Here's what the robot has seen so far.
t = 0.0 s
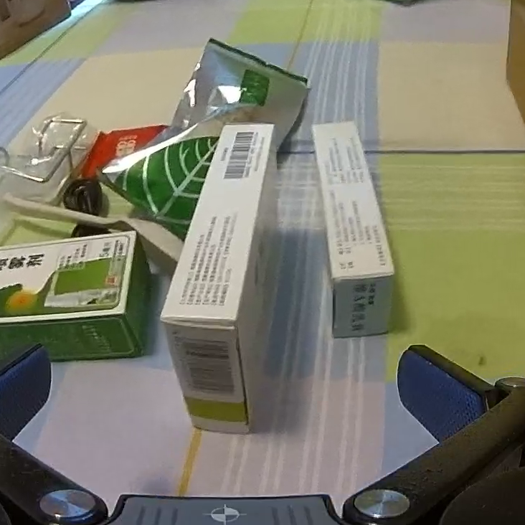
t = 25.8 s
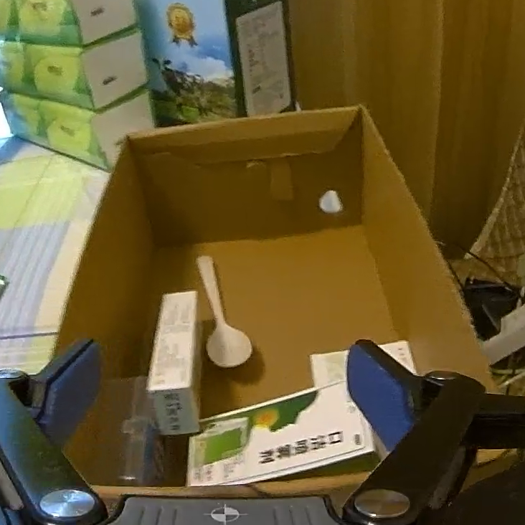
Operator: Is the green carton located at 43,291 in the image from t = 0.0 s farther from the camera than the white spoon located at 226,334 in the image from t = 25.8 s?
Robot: No
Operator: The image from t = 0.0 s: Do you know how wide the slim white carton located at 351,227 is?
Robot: 27 mm
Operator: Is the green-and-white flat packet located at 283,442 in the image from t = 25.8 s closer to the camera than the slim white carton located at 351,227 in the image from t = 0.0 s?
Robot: No
